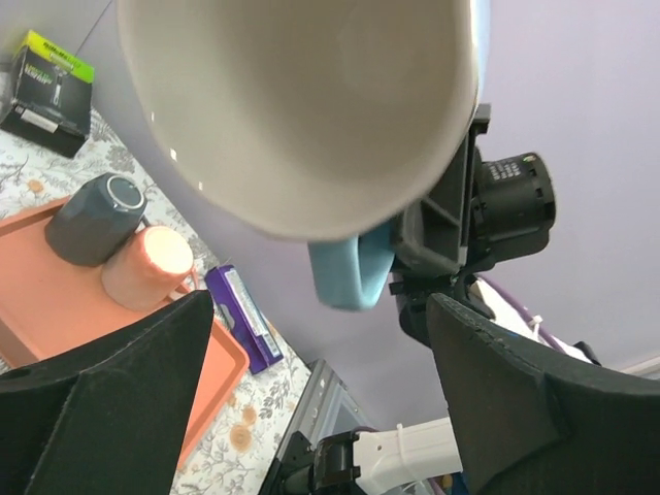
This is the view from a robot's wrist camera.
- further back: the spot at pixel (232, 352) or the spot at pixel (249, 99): The spot at pixel (232, 352)
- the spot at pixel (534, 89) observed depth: 57 cm
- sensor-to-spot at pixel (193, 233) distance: 75 cm
